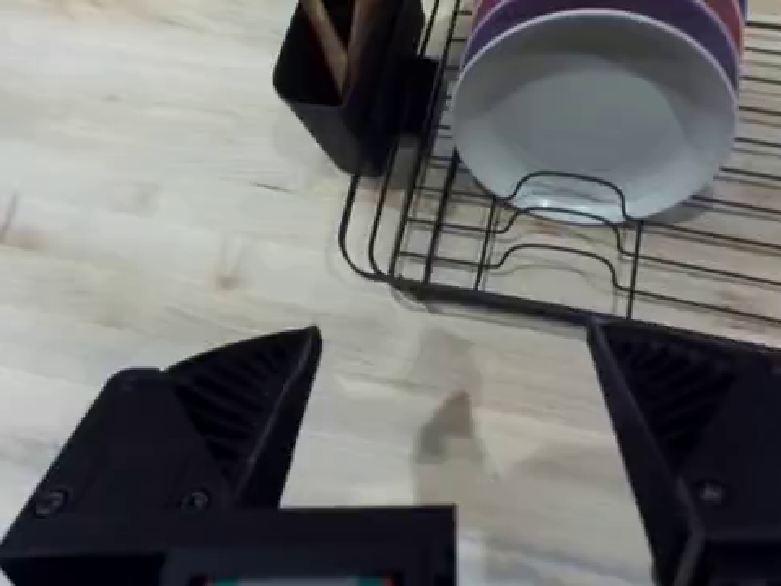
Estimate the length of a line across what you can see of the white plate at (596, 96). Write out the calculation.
Actual span ≈ 17.0 cm
Edges: (453, 117), (736, 117)
Apparent span = 736 − 453 = 283 px
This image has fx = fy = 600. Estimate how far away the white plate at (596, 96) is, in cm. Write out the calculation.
Distance from the camera = focal length × actual span ÷ apparent span = 600 × 17.0 ÷ 283 = 36.0 cm
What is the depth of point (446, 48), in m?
0.491
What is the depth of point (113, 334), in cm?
45.6
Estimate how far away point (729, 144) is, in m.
0.356
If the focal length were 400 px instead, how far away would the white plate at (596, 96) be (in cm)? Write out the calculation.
Distance from the camera = focal length × actual span ÷ apparent span = 400 × 17.0 ÷ 283 = 24.0 cm
